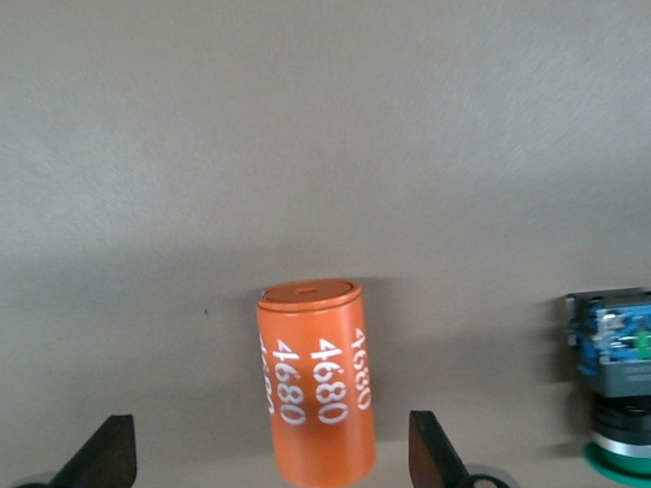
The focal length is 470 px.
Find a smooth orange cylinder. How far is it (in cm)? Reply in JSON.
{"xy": [318, 382], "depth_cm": 18.6}
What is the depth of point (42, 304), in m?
0.231
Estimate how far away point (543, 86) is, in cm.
20.1
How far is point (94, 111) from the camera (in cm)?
21.8
